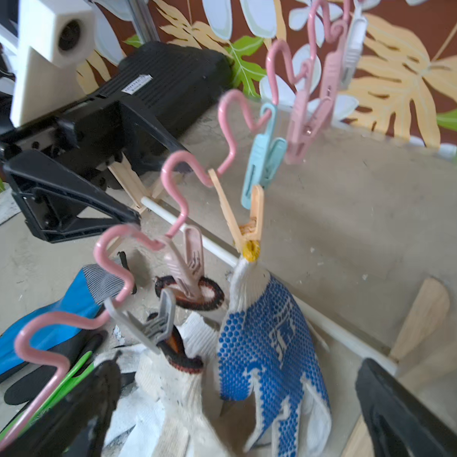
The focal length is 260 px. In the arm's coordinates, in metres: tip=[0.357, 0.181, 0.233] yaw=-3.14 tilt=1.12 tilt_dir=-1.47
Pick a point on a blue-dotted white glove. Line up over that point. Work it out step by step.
Blue-dotted white glove: pixel (267, 344)
Where the gripper would land: (267, 405)
Offset right in the image: about 0.005 m
Offset up in the image: about 0.033 m
Image right, in the arm's axes = (cos(yaw), sin(yaw)) = (cos(-3.14), sin(-3.14)) = (-1.000, -0.002)
Image up, in the arm's axes = (-sin(yaw), cos(yaw)) = (0.002, -1.000)
Move = offset right * image right + offset up * image up = 0.005 * (-1.000, -0.002) + 0.033 * (0.002, -1.000) = (-0.005, -0.033) m
Goal = tip + move = (0.357, 0.181) + (-0.005, -0.033) = (0.352, 0.148) m
Distance to move = sqrt((-0.005)^2 + (-0.033)^2) = 0.033 m
Lined up to begin with (within 0.02 m)? 0.033 >= 0.02, so no
